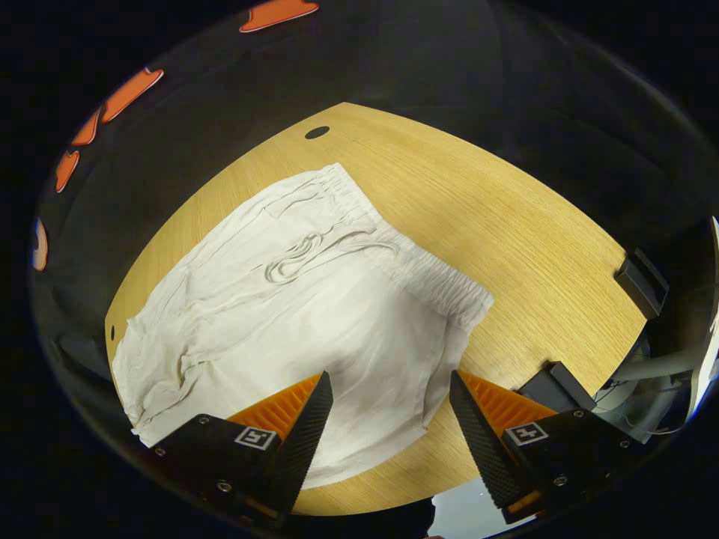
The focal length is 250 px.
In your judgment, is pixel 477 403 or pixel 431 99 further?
pixel 431 99

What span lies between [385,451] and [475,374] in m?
0.103

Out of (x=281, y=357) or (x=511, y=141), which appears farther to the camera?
(x=511, y=141)

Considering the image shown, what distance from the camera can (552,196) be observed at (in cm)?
21.0

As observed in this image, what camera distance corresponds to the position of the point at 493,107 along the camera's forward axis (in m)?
0.408

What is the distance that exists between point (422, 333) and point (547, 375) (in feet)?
0.381

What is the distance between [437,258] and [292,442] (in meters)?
0.182

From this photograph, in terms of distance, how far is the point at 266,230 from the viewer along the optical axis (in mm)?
271

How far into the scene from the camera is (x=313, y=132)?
391 mm

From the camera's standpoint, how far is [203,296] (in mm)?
252

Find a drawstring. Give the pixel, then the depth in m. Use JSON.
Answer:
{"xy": [300, 258], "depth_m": 0.234}

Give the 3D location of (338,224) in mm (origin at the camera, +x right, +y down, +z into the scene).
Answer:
(-22, -53, 242)

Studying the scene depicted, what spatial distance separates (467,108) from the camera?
1.486 feet

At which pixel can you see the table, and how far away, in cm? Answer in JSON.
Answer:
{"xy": [518, 225], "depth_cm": 20.5}

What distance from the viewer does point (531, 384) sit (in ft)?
0.433

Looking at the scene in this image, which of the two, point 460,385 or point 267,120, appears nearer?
point 460,385

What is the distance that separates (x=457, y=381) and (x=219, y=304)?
251mm

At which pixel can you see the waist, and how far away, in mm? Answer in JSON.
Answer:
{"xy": [420, 272], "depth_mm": 195}

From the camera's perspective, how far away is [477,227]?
0.708 feet

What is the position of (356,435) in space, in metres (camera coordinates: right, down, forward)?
(-0.007, 0.146, 0.145)
